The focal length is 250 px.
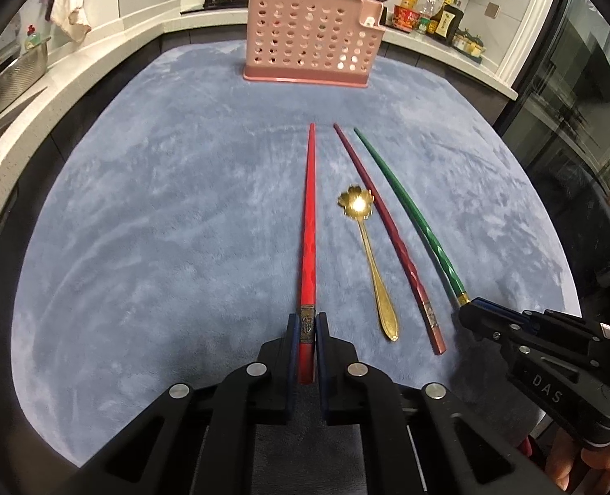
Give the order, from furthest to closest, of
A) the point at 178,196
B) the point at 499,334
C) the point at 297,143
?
the point at 297,143
the point at 178,196
the point at 499,334

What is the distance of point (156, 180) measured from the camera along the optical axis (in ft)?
0.607

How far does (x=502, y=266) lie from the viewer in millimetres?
194

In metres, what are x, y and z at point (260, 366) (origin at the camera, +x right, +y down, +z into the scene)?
(-0.014, 0.038, 0.073)

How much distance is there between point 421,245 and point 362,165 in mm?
91

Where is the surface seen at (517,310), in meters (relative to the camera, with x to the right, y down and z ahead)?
(0.202, 0.058, 0.172)

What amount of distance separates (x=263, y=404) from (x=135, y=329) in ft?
0.388

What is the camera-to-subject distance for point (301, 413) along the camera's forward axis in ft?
0.399

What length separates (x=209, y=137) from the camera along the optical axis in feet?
0.713

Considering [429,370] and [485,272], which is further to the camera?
[485,272]

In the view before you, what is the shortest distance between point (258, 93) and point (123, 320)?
0.285m

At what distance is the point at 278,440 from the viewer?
0.112 m

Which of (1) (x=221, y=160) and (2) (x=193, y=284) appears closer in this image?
(2) (x=193, y=284)

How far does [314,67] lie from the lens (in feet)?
0.923

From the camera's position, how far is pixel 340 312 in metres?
0.155

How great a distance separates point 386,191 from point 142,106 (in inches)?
12.36

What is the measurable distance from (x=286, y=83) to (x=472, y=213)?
283 millimetres

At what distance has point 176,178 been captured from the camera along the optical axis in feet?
0.618

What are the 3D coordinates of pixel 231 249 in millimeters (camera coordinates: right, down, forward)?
(-49, 1, 165)

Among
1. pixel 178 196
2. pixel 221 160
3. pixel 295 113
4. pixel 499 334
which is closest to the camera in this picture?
pixel 499 334

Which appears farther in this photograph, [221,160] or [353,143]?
[353,143]

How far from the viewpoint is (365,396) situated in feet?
0.203

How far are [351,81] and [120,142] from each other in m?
0.316
